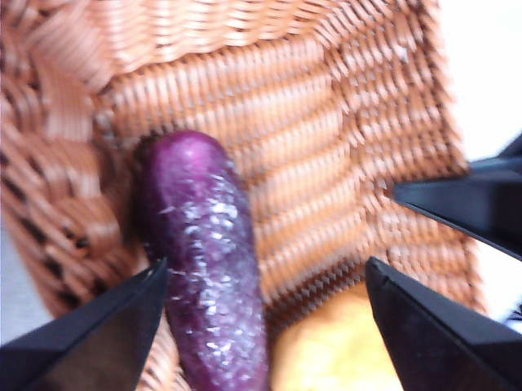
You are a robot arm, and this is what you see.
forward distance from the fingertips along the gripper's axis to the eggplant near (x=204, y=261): 0.8 cm
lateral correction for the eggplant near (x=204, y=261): left
